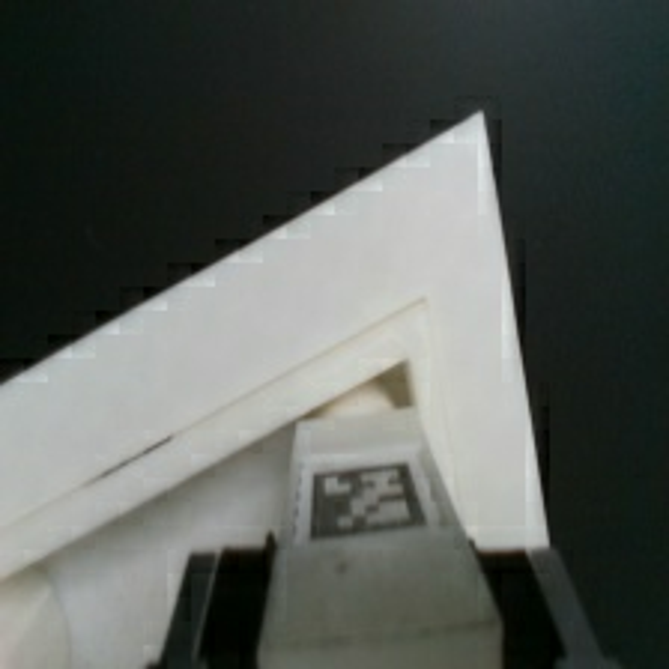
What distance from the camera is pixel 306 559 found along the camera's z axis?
0.066 meters

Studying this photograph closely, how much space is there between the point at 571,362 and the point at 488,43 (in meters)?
0.061

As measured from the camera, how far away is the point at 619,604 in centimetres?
15.4

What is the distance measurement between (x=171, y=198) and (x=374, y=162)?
0.205 feet

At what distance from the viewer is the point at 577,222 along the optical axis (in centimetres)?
14.4

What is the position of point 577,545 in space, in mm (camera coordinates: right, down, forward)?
(77, 39, 153)

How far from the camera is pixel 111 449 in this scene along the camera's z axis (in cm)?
12.2

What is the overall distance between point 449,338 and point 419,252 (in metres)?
0.014

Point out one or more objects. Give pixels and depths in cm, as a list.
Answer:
- tabletop (565, 210): 14.4 cm
- tagged leg (368, 494): 8.0 cm
- round socket (359, 398): 13.0 cm

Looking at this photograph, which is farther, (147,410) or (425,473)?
(147,410)

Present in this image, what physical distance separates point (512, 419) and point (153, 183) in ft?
0.361

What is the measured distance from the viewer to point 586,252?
0.476 feet

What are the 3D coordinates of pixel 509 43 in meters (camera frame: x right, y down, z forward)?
(0.050, -0.048, 0.140)

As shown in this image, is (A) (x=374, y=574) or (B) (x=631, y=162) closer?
(A) (x=374, y=574)

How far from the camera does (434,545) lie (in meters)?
0.067

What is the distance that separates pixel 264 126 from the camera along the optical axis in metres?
0.143

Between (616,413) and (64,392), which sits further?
(616,413)

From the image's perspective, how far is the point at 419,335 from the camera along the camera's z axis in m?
0.118
